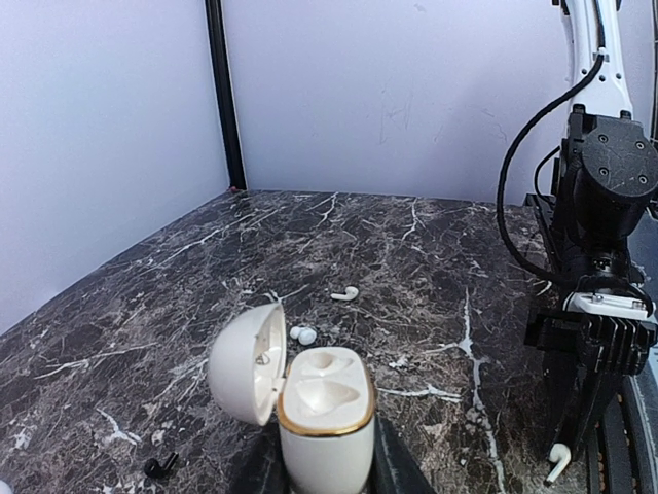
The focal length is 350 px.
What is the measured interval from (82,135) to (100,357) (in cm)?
41.1

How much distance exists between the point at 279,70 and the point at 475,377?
2.506 ft

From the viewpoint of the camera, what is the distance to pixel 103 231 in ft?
1.906

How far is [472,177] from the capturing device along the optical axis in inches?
27.30

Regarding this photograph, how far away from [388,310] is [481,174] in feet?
1.514

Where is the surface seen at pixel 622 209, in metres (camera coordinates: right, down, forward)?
(0.179, -0.023, 0.155)

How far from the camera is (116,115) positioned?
0.571 m

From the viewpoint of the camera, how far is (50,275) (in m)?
0.482

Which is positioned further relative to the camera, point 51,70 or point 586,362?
point 51,70

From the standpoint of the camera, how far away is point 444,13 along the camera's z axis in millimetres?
566

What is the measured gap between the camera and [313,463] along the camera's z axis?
0.213ft

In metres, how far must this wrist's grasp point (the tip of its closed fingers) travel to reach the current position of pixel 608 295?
0.168

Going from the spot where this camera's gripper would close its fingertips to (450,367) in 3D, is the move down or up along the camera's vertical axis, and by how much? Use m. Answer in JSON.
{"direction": "down", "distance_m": 0.053}

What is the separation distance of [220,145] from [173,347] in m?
0.653

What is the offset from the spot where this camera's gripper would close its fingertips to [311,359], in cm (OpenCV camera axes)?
(-0.5, -2.4, 0.1)

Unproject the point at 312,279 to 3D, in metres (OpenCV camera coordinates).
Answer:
(-0.011, 0.040, 0.452)

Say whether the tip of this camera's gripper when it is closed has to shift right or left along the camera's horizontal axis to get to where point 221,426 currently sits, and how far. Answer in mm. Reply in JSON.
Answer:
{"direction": "left", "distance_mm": 83}

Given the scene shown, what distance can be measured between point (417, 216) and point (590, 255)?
16.35 inches

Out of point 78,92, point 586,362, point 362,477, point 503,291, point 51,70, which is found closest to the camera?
point 362,477

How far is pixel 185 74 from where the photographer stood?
2.358 feet

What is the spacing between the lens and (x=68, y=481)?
19.4 centimetres

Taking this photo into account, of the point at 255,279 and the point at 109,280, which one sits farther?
the point at 109,280

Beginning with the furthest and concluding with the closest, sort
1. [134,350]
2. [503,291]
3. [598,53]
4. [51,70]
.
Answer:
[51,70] → [503,291] → [134,350] → [598,53]

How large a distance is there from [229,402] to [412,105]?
0.729m

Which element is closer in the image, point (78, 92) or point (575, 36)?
point (575, 36)

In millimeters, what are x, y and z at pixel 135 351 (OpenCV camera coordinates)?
(-207, 115, 346)

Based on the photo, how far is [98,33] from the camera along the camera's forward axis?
1.592 feet
